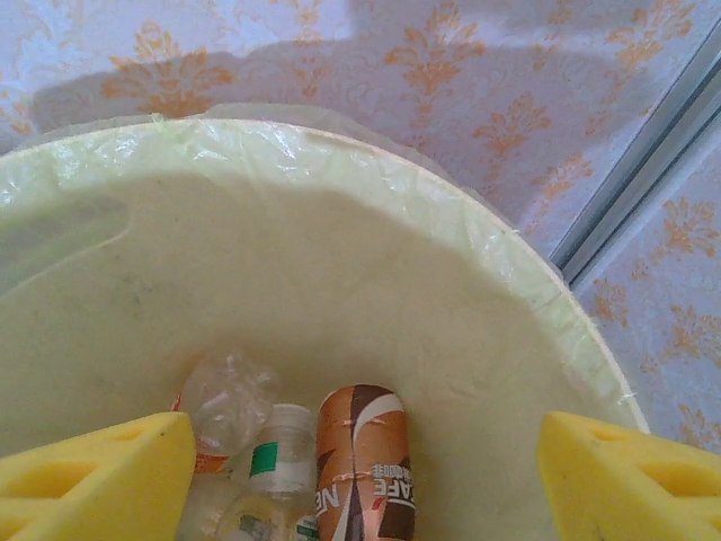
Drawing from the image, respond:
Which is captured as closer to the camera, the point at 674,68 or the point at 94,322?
the point at 94,322

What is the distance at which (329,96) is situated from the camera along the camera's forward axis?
24.8 centimetres

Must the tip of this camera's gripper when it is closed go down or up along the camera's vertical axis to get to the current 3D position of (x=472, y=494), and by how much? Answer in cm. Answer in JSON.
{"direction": "down", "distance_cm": 8.2}

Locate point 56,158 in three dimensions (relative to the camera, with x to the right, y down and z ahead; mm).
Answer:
(-119, -42, 168)

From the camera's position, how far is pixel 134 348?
264 millimetres

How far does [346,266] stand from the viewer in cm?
23.1

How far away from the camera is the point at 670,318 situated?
396 mm

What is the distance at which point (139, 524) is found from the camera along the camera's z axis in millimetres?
72

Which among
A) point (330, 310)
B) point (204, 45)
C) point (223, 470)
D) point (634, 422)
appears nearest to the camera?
point (634, 422)

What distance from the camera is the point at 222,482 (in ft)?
0.97

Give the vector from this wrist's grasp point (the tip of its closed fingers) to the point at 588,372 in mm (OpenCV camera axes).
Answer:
(69, -2, 43)

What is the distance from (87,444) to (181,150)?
0.14 m

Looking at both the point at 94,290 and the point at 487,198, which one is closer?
the point at 94,290

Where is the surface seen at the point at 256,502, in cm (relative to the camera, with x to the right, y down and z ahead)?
(-7.0, 15.2, 28.3)

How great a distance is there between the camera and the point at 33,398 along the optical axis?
0.22 metres

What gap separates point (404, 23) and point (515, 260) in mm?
145

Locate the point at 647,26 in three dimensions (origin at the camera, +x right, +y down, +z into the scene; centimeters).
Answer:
(17.5, -14.9, 27.1)

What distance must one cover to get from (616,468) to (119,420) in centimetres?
30.4

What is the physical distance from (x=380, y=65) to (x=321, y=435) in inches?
8.83

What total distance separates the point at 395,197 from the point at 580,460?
0.13 m

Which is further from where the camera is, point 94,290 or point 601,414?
point 94,290

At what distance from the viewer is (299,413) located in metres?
0.31

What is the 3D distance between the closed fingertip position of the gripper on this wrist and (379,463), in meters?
0.18

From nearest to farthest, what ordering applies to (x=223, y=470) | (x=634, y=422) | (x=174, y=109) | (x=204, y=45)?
1. (x=634, y=422)
2. (x=204, y=45)
3. (x=174, y=109)
4. (x=223, y=470)

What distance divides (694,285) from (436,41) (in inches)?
11.97

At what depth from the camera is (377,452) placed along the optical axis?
0.857ft

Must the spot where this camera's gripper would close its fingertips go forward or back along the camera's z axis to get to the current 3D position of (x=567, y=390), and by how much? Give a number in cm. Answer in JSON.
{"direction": "forward", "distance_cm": 5.2}
